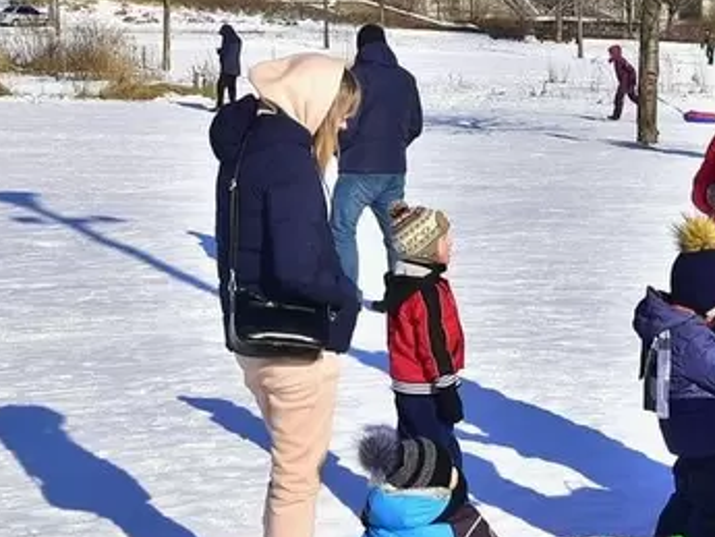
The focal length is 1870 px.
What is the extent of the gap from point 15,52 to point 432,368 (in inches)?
1345

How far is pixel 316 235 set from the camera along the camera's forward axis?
195 inches

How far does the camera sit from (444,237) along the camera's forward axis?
6.30 m

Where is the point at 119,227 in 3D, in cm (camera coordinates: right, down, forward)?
(-196, -34, 1533)

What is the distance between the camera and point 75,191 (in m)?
17.9

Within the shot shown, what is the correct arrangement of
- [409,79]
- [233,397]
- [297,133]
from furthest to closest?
[409,79] → [233,397] → [297,133]

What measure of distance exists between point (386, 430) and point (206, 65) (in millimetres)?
34752

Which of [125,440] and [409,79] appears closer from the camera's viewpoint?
[125,440]

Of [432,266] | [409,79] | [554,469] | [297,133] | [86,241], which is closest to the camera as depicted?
[297,133]

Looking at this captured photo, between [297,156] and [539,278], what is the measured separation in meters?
7.79

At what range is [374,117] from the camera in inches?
440

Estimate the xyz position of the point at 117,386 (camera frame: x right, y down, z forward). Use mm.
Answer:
(-1176, 578, 9151)

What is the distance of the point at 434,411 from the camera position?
656 centimetres

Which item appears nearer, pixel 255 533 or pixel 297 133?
pixel 297 133

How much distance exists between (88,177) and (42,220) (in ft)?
11.7

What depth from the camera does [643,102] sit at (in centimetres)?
2416

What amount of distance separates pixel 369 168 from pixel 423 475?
20.7 feet

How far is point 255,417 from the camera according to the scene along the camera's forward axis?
8.53 metres

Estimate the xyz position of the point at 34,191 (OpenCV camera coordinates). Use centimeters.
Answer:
(-310, -73, 1785)

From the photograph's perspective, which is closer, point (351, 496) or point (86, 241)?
point (351, 496)

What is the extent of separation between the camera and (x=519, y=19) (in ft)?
221

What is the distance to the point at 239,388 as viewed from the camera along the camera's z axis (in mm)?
9132

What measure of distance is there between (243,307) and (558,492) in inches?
99.4
